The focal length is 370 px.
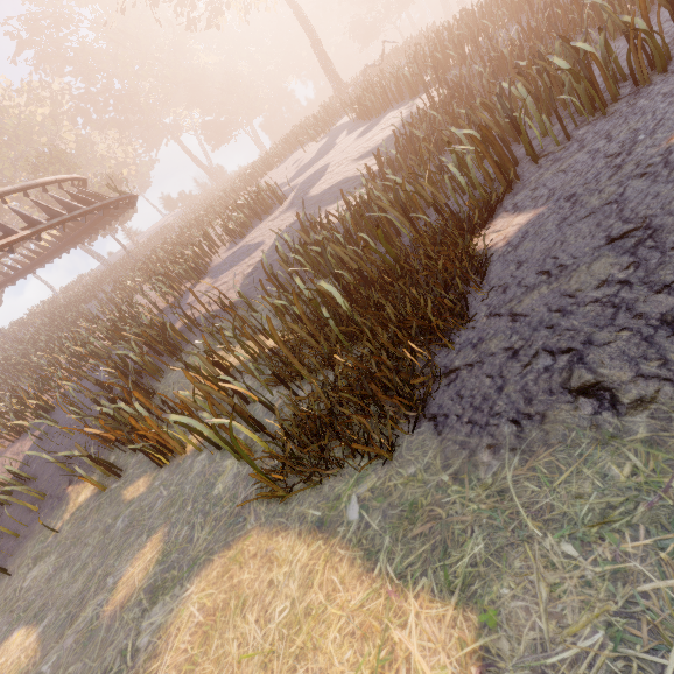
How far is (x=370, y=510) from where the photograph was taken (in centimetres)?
263

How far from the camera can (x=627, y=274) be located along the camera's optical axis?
2683 mm

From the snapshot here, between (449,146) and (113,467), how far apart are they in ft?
28.0

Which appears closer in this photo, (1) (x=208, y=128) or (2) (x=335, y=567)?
(2) (x=335, y=567)

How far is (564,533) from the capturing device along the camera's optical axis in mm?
1721

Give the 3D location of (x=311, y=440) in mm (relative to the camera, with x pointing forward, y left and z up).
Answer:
(3711, 246, -1023)

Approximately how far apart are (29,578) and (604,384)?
888 cm

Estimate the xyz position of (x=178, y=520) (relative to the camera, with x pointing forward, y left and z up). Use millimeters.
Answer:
(4565, 1920, -2234)

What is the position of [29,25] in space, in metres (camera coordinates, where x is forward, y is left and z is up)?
(50.26, 41.24, 41.93)

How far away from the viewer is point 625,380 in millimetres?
2083

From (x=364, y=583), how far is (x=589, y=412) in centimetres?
164

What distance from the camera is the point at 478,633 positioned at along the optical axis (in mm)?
1653

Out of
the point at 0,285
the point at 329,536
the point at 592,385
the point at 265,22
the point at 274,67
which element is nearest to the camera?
the point at 592,385

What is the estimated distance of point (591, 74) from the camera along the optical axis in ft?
17.2

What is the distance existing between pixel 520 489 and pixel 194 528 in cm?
359

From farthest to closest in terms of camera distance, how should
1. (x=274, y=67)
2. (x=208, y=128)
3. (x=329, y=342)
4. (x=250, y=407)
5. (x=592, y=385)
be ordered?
(x=274, y=67), (x=208, y=128), (x=250, y=407), (x=329, y=342), (x=592, y=385)

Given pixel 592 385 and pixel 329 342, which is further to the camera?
pixel 329 342

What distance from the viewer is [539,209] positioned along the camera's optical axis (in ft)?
14.6

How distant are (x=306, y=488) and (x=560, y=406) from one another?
6.78 ft

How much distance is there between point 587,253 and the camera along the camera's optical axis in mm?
3180

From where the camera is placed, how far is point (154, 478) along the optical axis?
6.30 m

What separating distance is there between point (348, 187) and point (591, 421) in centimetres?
1199

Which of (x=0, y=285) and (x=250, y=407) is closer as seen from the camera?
(x=250, y=407)
